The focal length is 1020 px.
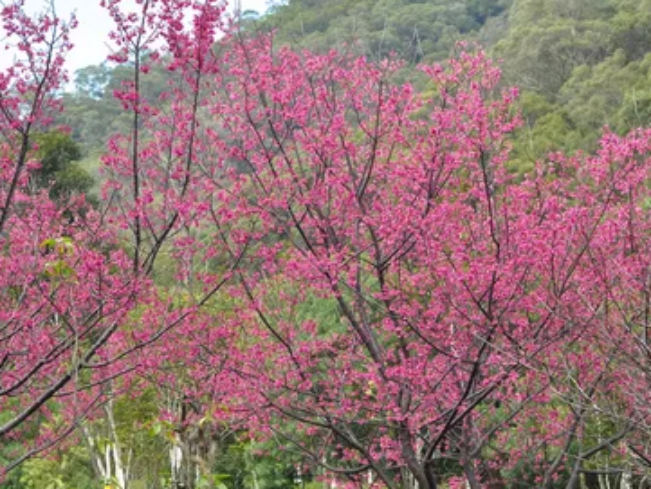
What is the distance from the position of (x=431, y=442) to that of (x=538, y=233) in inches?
63.0

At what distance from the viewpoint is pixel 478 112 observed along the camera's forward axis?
6.95 m

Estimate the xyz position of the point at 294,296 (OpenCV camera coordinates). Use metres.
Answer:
(-0.25, 0.43, 8.33)

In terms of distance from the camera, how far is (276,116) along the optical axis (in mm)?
7418

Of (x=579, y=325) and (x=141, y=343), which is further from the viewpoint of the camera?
(x=579, y=325)

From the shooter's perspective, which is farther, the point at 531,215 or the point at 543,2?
the point at 543,2

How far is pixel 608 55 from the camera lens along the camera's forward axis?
1481 inches

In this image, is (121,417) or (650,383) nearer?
(650,383)

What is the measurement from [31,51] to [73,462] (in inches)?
359

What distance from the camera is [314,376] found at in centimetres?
808

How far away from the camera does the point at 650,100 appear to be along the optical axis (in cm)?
2664

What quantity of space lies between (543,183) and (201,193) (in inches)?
103

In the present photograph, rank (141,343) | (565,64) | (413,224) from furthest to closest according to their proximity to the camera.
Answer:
(565,64) > (413,224) > (141,343)

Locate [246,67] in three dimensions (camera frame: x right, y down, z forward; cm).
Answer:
(-57, -127, 737)

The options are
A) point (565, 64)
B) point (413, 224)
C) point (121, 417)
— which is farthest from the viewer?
point (565, 64)

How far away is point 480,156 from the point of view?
6879 millimetres

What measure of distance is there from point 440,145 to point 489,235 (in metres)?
0.73

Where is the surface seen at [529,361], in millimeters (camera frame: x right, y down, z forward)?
(1333, 770, 6734)

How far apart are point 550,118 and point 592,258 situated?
25.5 metres

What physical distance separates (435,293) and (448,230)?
0.45m

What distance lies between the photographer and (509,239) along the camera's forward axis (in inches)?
273

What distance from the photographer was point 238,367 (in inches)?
307

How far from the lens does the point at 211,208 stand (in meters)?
6.82
